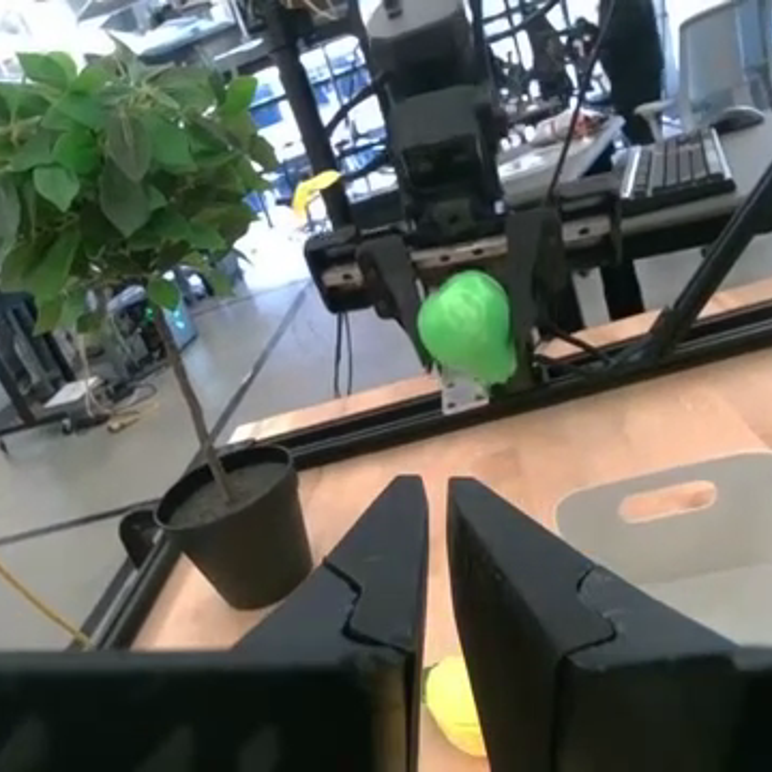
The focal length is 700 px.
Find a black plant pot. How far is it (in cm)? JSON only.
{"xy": [245, 543], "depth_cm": 52.7}
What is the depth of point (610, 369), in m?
0.706
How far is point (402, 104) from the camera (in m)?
0.388
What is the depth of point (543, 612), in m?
0.065
